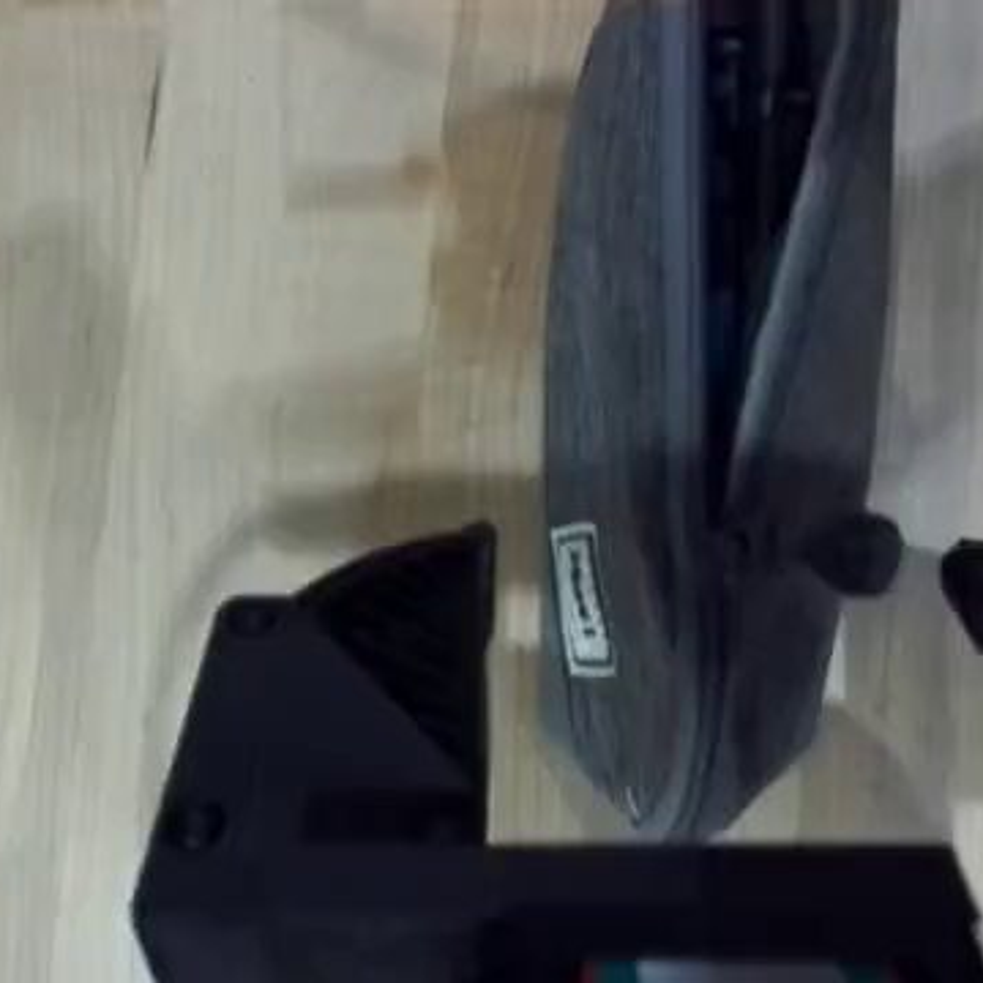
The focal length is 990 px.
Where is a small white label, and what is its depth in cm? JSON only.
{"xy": [574, 536], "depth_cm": 21.7}
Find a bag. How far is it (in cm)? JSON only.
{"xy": [727, 181], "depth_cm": 19.1}
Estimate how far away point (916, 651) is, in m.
0.281
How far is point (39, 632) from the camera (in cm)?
29.7
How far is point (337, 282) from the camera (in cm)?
30.2
